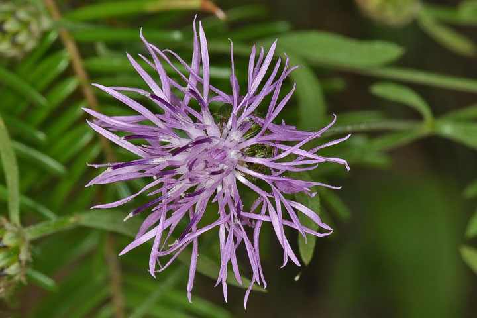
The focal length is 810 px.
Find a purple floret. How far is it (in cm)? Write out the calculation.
Pixel: (211, 160)
Endpoints: (142, 35), (283, 264)
Size in the image = √((283 - 142)² + (264 - 35)²) = 269 px
Actual size ≈ 3.7 cm
Distance = focal length × actual size / size in the image = 810 × 3.7 / 269 = 11.1 cm
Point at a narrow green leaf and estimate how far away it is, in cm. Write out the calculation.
Pixel: (124, 229)
Endpoints: (26, 227), (265, 291)
Size in the image = √((265 - 26)² + (291 - 227)²) = 247 px
Actual size ≈ 3.8 cm
Distance = focal length × actual size / size in the image = 810 × 3.8 / 247 = 12.5 cm
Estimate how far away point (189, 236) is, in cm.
11.0
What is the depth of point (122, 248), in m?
0.150
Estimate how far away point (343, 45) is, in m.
0.144
